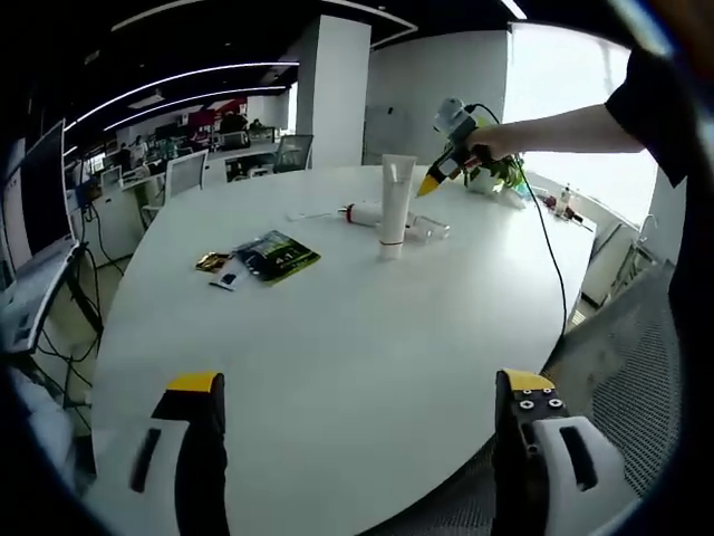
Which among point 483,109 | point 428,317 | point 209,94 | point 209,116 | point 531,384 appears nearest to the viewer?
point 531,384

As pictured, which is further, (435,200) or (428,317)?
(435,200)

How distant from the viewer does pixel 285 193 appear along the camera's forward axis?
73.6 centimetres

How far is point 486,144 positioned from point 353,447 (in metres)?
0.468

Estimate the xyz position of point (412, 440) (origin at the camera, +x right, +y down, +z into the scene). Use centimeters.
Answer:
(4.7, 16.0, 17.3)

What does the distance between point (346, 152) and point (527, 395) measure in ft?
10.566

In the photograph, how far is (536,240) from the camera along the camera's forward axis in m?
0.576

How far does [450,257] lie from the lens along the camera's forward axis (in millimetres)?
448

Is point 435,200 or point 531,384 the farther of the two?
point 435,200

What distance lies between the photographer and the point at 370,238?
1.616 ft

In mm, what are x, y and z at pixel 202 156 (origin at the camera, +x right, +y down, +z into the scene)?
(-1211, -841, 1342)

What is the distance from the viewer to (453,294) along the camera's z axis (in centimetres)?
35.5

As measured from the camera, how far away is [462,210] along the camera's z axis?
2.331 feet

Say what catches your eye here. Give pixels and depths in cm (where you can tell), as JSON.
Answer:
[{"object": "potted plant", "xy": [504, 174], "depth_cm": 84.6}, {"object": "round white table", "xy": [368, 335], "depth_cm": 28.1}, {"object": "clear bottle", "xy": [432, 230]}, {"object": "white bottle", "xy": [360, 213], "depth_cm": 53.0}, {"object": "white tube", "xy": [394, 202], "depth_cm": 36.6}]

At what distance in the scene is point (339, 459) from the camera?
0.156m

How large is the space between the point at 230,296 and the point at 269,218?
29.6 cm

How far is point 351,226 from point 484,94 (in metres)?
2.642

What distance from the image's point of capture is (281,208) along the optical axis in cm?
62.2
